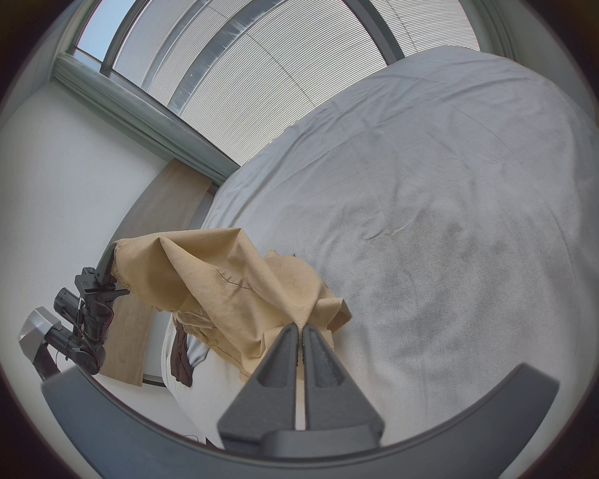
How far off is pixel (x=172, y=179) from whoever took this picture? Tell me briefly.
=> Its depth is about 98.1 cm.
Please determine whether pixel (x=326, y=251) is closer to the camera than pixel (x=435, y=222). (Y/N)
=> N
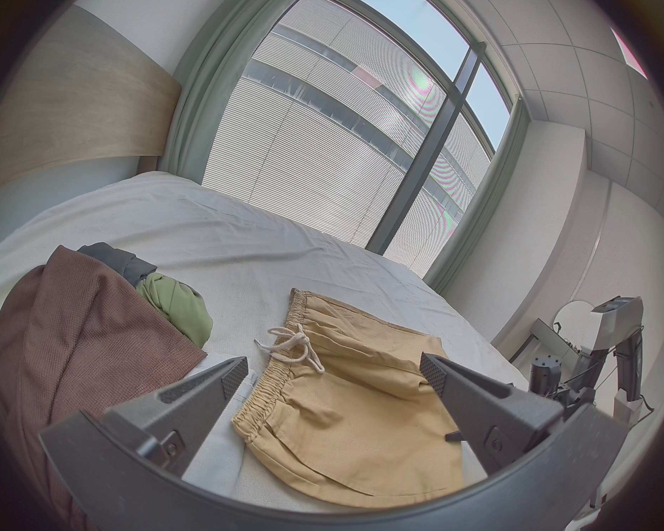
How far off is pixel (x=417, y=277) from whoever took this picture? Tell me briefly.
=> Its depth is about 144.3 cm.
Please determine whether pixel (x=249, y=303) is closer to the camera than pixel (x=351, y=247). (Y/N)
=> Y
